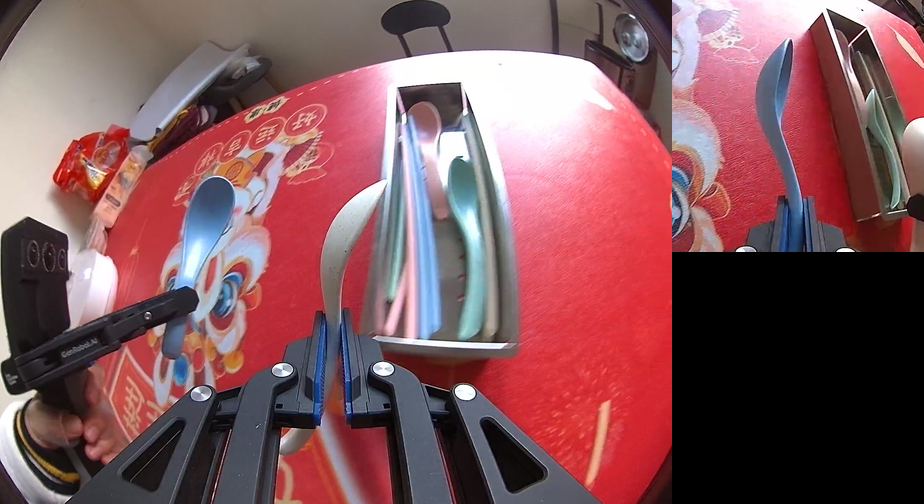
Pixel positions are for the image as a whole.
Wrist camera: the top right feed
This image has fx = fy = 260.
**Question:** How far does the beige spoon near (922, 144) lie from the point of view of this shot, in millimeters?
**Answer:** About 186 millimeters from the camera.

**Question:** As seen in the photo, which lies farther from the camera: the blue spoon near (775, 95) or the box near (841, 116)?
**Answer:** That's the box.

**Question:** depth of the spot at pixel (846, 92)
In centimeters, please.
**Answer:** Roughly 28.1 centimeters from the viewpoint.

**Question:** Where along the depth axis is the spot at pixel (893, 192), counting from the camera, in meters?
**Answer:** The spot at pixel (893, 192) sits about 0.280 meters away.

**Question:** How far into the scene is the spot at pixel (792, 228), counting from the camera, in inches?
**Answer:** Close to 4.2 inches.

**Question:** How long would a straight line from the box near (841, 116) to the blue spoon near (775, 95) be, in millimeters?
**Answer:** Approximately 171 millimeters.

